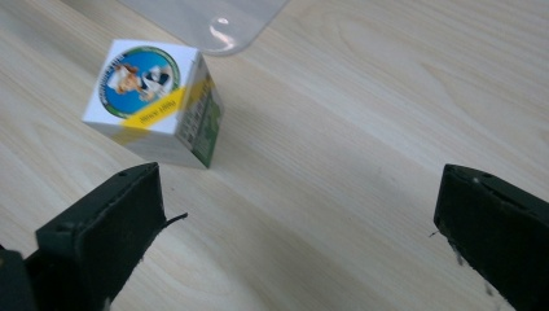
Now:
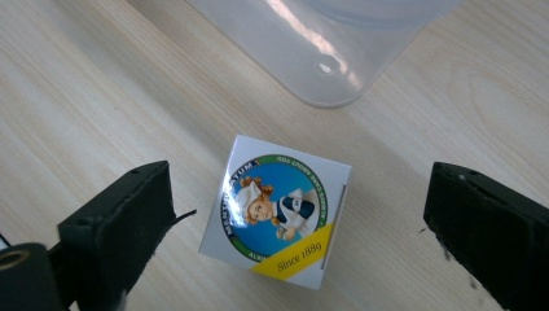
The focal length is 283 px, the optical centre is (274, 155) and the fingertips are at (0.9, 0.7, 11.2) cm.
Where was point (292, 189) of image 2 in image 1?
[151, 65]
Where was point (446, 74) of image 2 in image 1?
[318, 20]
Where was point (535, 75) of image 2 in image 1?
[386, 14]
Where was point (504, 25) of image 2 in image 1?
out of view
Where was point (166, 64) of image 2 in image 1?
[92, 41]
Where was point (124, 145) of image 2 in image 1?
[63, 109]
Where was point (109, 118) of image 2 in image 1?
[43, 85]
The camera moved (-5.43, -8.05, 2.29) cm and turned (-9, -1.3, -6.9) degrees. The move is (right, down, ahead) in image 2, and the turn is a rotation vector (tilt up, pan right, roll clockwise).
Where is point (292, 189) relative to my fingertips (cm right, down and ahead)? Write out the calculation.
In image 1: (151, 65)
Lens distortion: small
With the camera's turn undone = (151, 65) rotated by (9, 1.3, 6.9) degrees = (165, -1)
Shift in y = -1 − 189 = -190 px
Pixels from centre = -1 − 155 = -156 px
Depth = (focal length × move down − pixels from centre × move ahead) ÷ shift = (283 × (-8.05) − (-156) × 2.29) ÷ (-190) = (-2278.15 − (-357.24)) ÷ (-190) = -1920.91 ÷ (-190) = 10.1 cm
Right of the camera = (x − centre x) × depth ÷ focal length = (292 − 274) × 10.1 ÷ 283 = 0.6 cm
Down from the camera = (y − centre y) × depth ÷ focal length = (189 − 155) × 10.1 ÷ 283 = 1.2 cm
Offset = (right, down, depth) − fingertips = (0.6, 1.2, 10.1) − (0.9, 0.7, 11.2) = (-0.3, 0.5, -1.1) cm
Between the fingers? yes
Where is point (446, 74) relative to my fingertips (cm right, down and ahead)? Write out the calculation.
In image 1: (318, 20)
Lens distortion: small
With the camera's turn undone = (318, 20) rotated by (9, 1.3, 6.9) degrees = (349, -33)
Shift in y = -33 − 74 = -107 px
Pixels from centre = -33 − 155 = -188 px
Depth = (focal length × move down − pixels from centre × move ahead) ÷ shift = (283 × (-8.05) − (-188) × 2.29) ÷ (-107) = (-2278.15 − (-430.52)) ÷ (-107) = -1847.63 ÷ (-107) = 17.3 cm
Right of the camera = (x − centre x) × depth ÷ focal length = (446 − 274) × 17.3 ÷ 283 = 10.5 cm
Down from the camera = (y − centre y) × depth ÷ focal length = (74 − 155) × 17.3 ÷ 283 = -5.0 cm
Offset = (right, down, depth) − fingertips = (10.5, -5.0, 17.3) − (0.9, 0.7, 11.2) = (9.6, -5.7, 6.1) cm
Between the fingers? no
